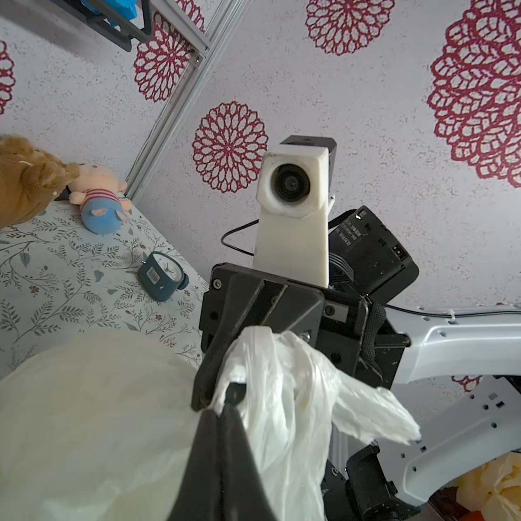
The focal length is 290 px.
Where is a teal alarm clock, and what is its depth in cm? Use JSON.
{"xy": [161, 275], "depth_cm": 57.9}
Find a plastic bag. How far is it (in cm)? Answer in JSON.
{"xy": [520, 480], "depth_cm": 60.2}
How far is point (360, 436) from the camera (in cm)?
13.1
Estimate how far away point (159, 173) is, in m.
0.844
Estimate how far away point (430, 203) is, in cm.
62.0
